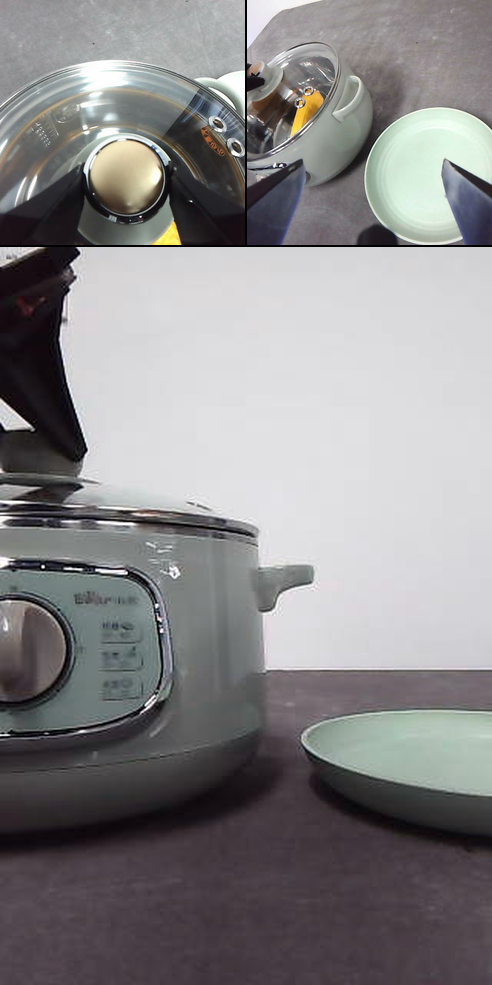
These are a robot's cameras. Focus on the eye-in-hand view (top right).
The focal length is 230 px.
Of the steamer at column 344, row 131 and the yellow-orange corn at column 306, row 113, which sits deeper in the scene?
the yellow-orange corn

Can I get the width of the steamer at column 344, row 131 (centimetres)?
21 cm

Say the depth of the plate at column 437, row 173. In centimetres, please.
34 cm

